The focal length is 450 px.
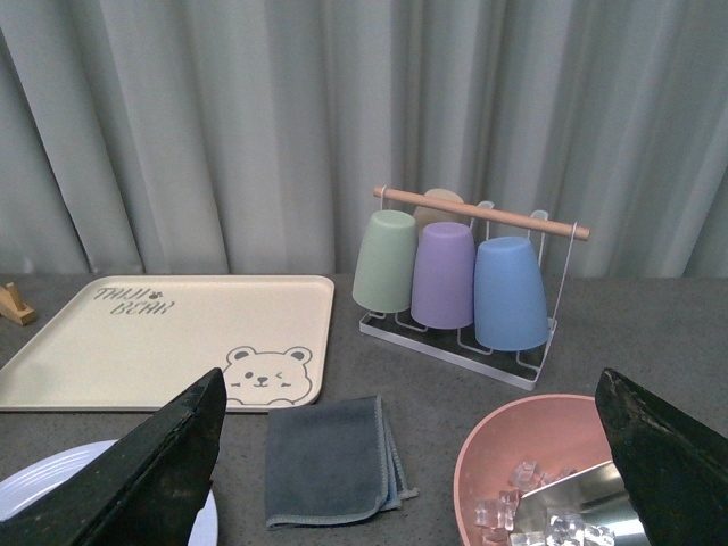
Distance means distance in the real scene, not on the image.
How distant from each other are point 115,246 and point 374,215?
45.5cm

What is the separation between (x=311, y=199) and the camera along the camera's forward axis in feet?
2.257

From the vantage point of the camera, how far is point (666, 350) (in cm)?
57.5

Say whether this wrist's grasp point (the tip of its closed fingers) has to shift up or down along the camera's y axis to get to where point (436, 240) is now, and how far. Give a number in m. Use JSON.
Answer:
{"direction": "up", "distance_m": 0.064}

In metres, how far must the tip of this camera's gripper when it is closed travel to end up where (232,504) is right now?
0.369

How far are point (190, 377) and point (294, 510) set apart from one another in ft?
0.743

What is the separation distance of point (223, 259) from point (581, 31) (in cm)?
61.3

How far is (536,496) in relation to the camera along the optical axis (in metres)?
0.337

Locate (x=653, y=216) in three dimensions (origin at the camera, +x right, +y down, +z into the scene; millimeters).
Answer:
(459, -98, 713)

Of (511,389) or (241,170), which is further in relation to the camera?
(241,170)

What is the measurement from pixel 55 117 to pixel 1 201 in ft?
0.626

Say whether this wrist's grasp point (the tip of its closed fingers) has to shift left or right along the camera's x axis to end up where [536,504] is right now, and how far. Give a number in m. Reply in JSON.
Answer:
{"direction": "right", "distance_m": 0.121}

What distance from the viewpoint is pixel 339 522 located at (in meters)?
0.376

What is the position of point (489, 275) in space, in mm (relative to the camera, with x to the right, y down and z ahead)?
(129, -3, 467)

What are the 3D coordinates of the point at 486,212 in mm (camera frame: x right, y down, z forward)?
(138, -75, 512)

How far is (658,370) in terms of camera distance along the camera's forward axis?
21.42 inches

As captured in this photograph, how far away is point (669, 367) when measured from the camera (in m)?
0.548

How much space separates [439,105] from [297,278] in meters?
0.335

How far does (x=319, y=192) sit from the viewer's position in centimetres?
68.8

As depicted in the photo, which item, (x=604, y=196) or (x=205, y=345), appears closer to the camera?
(x=205, y=345)

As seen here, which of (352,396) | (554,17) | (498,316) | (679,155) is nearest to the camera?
(498,316)

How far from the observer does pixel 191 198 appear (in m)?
0.674

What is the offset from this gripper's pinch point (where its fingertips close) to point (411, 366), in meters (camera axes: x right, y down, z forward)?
(0.049, 0.085, 0.452)

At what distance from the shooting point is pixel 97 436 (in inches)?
18.38

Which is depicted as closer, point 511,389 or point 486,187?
point 511,389

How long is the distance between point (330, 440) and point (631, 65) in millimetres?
602

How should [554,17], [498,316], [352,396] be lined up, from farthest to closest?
[554,17], [352,396], [498,316]
